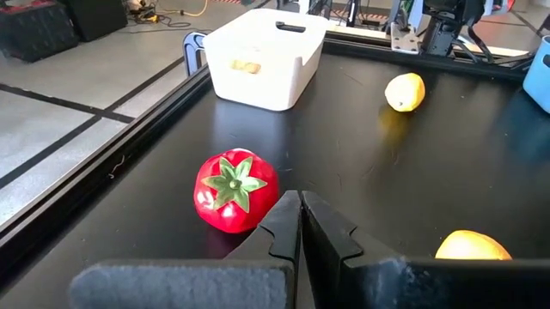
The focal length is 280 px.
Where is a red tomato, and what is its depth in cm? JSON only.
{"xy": [235, 196], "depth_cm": 20.9}
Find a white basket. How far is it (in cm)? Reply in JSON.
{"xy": [262, 57], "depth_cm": 34.8}
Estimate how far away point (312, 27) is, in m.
0.485
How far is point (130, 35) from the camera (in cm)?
302.4
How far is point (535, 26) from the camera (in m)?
3.402
